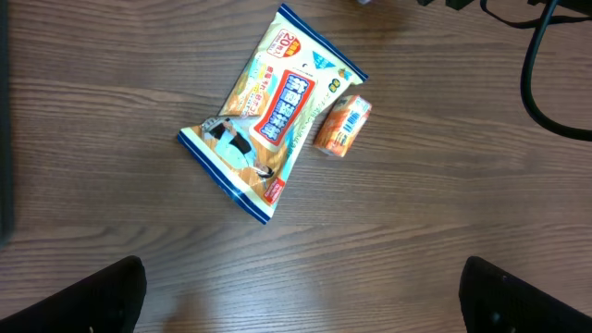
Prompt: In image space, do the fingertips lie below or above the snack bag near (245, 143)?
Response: below

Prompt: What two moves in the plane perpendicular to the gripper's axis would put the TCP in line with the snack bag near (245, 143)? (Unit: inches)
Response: 2.2 left / 2.0 down

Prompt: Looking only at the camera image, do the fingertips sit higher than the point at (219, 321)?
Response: yes

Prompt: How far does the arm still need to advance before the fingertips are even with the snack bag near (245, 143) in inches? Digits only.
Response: 9.5

